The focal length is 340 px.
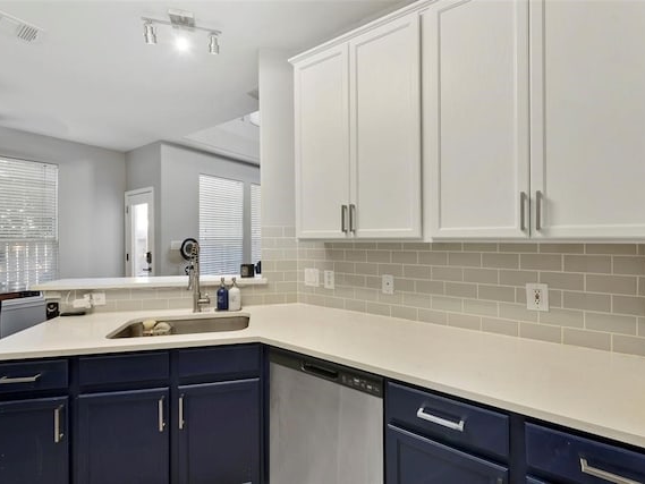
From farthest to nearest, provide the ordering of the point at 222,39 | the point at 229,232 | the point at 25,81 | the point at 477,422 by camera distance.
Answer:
the point at 229,232 → the point at 25,81 → the point at 222,39 → the point at 477,422

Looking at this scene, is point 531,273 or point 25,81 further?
point 25,81

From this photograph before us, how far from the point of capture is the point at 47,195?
4.21m

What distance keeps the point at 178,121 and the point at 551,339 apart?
392 cm

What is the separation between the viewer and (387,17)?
1.60 m

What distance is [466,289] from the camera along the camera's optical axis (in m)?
1.71

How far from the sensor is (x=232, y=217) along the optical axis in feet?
17.8

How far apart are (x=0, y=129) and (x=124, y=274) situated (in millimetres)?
2256

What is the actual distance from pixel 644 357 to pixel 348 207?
1.31 metres

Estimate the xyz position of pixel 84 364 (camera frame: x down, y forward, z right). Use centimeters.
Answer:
(54, 148, -105)

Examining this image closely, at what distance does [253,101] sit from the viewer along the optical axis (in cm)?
329

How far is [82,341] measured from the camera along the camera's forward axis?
1.54m

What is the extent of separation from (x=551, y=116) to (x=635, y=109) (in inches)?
8.5

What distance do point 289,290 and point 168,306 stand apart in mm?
794

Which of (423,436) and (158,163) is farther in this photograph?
(158,163)

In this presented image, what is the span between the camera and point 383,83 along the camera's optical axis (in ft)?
5.39

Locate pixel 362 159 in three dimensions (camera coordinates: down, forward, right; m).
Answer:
(-0.42, 1.73, 0.20)

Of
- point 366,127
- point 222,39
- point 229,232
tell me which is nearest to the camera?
point 366,127

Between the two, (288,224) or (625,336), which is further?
(288,224)

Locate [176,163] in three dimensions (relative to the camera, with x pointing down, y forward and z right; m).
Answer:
(-1.07, 4.63, -2.00)

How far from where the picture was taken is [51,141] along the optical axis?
13.8ft

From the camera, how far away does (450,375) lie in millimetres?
1151

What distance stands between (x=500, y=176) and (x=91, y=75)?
10.1ft
